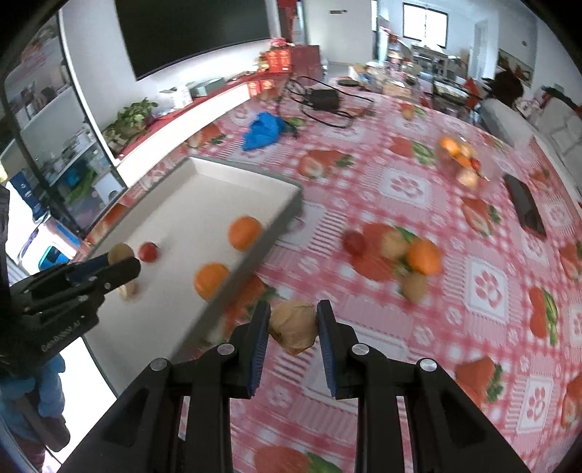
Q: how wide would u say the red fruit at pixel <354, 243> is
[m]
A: 0.024 m
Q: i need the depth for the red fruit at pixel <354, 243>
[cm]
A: 20.9 cm
